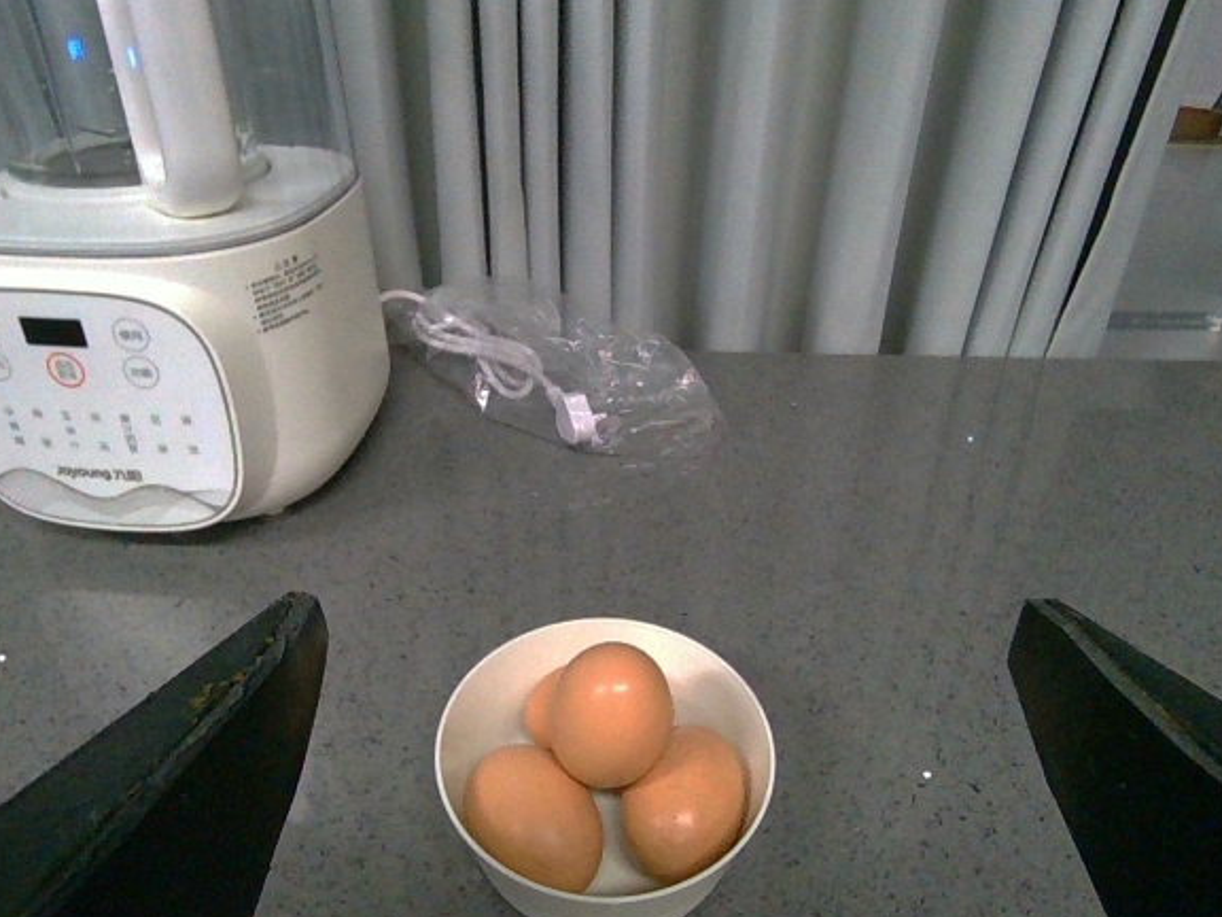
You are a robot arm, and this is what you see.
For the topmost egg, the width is 4.0 centimeters.
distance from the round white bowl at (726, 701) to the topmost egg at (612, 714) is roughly 6.6 centimeters
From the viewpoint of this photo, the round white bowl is 32.1 centimeters away.
